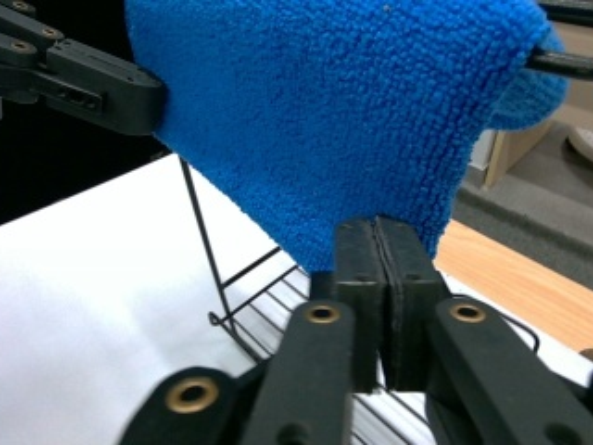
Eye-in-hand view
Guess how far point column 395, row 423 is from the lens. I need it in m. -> 0.280 m from the camera.
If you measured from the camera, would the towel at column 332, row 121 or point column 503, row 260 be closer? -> Closer: the towel at column 332, row 121
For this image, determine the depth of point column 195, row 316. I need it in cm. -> Maybe 36.9 cm.
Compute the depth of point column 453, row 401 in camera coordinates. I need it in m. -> It's roughly 0.064 m from the lens.
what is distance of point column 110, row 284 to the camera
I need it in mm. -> 406 mm, roughly.
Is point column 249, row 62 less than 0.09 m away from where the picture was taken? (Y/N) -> N
